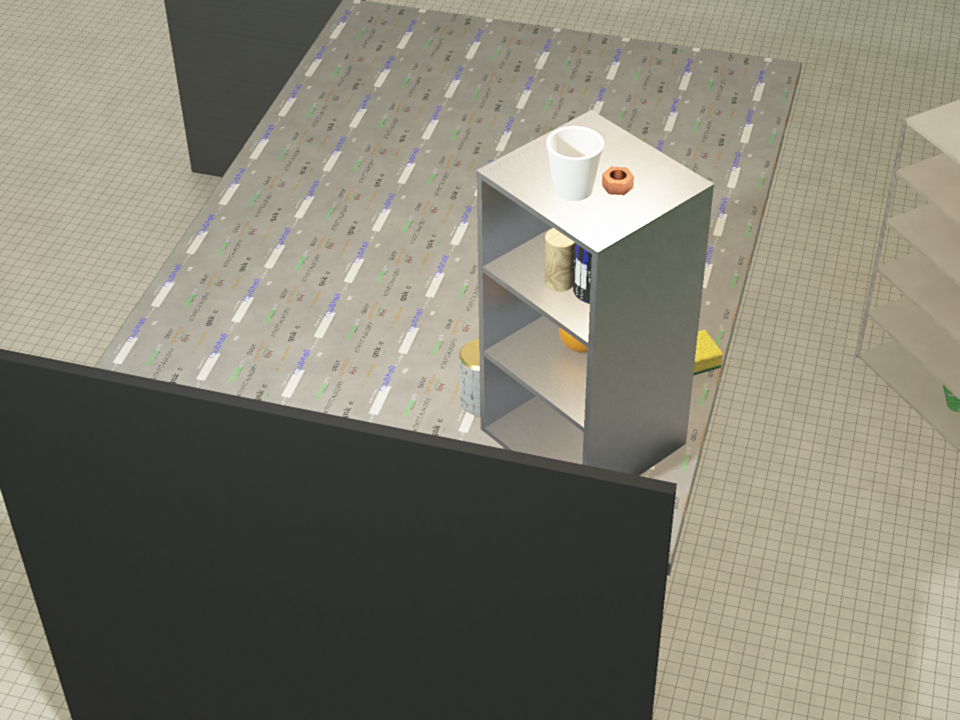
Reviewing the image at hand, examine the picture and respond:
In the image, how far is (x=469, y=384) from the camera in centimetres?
258.3

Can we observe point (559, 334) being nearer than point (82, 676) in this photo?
Yes

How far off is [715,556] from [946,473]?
1.895ft

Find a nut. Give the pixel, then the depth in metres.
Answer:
(617, 180), 2.206 metres

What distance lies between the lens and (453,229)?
2.990 m

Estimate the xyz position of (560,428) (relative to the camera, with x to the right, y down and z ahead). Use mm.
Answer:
(129, 110, 2592)

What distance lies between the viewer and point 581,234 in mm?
2152

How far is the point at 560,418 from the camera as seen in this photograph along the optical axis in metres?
2.609

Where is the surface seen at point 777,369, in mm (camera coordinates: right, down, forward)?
(696, 22, 3792)

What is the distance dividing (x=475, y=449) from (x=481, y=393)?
0.398m

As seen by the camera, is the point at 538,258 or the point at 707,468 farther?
the point at 707,468

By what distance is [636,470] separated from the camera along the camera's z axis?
251.2 cm

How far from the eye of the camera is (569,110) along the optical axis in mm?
3271

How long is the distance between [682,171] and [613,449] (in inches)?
17.36

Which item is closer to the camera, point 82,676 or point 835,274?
point 82,676

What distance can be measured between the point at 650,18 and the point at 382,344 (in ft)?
8.236

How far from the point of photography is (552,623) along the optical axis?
2.344 m

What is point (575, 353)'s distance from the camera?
2.475 meters
